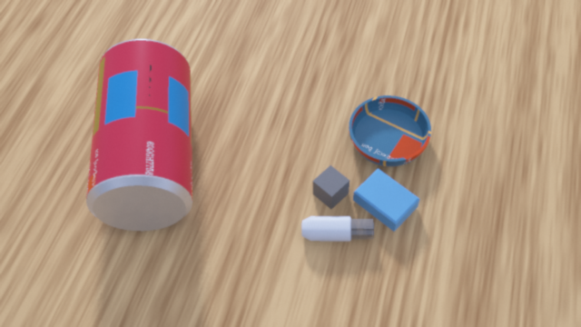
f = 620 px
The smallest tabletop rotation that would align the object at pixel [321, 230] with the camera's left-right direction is 2°.
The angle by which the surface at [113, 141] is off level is 18°.
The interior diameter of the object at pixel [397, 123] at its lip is 0.055 metres.
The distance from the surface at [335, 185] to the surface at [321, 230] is 0.033 metres.
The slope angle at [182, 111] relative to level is 67°.
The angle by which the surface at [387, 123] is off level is 0°.
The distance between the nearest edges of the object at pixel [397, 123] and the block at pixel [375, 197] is 0.006 metres.
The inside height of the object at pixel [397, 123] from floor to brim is 0.011 metres.
